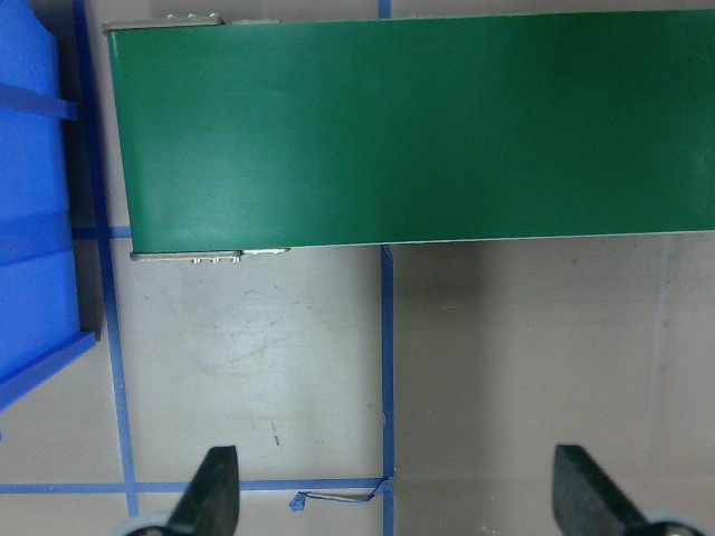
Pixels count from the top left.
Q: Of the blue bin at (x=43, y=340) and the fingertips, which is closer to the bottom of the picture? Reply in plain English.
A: The fingertips are closer to the bottom edge than the blue bin at (x=43, y=340).
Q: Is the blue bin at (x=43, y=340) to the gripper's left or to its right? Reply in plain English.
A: Left.
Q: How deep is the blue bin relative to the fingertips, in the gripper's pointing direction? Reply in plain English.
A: It's 22.7 centimetres.
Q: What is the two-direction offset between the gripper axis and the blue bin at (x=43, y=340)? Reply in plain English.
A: Move the gripper 25.4 centimetres left and 2.1 centimetres down.
